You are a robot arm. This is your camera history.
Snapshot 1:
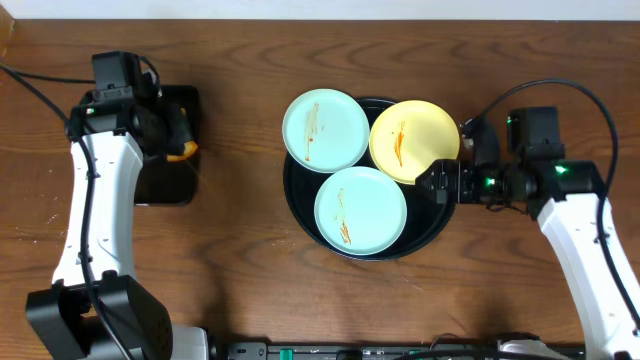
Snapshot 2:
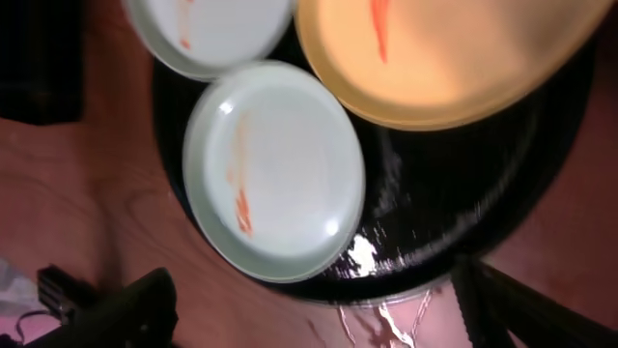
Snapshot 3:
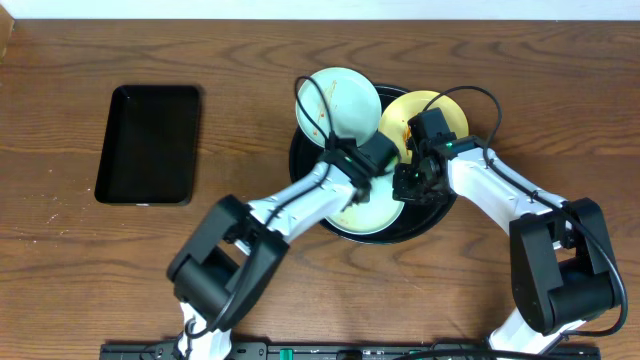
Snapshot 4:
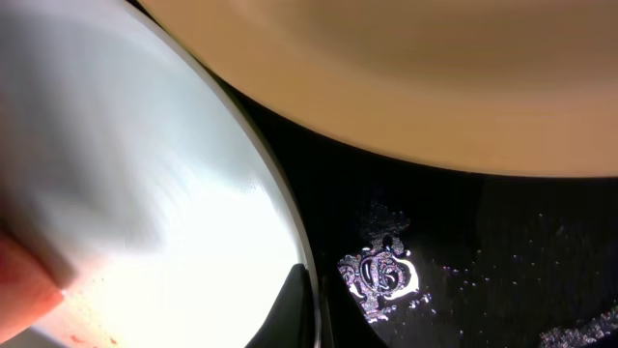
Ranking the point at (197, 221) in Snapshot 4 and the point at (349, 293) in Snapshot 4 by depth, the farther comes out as the point at (197, 221) in Snapshot 4.
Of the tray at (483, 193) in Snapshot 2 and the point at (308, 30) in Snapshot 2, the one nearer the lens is the tray at (483, 193) in Snapshot 2.
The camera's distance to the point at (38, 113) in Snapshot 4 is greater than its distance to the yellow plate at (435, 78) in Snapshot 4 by 30 millimeters.
